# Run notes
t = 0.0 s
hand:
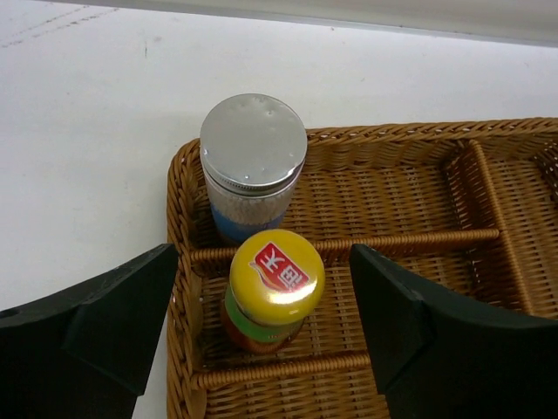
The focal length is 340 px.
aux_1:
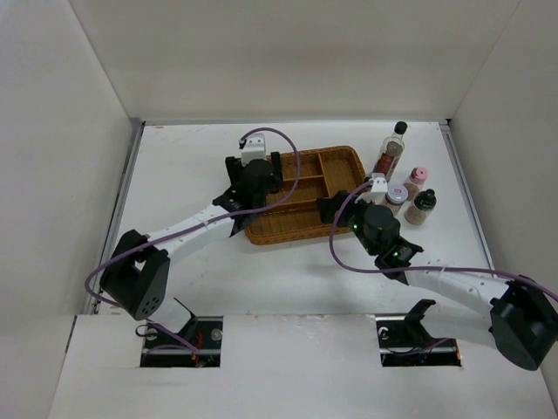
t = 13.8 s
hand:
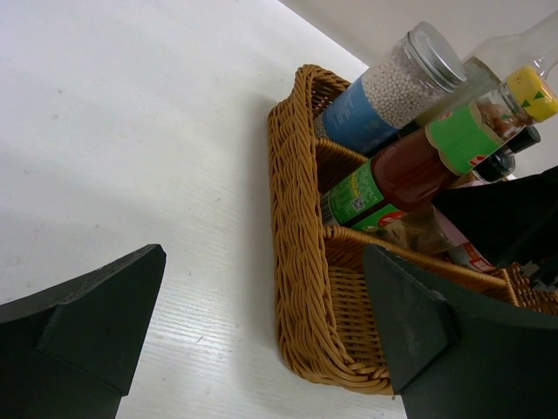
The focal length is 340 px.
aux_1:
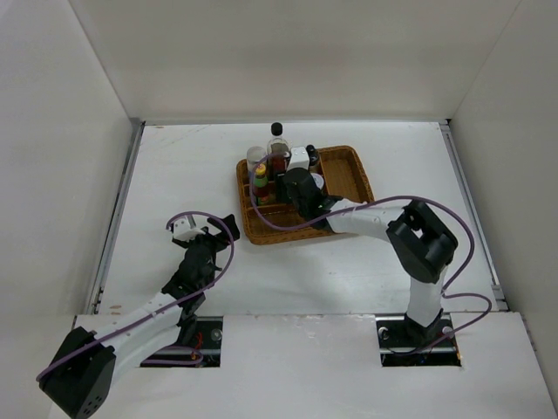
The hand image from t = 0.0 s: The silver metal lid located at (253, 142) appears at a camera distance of 18 cm.
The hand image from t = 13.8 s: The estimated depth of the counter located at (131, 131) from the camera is 27 cm.
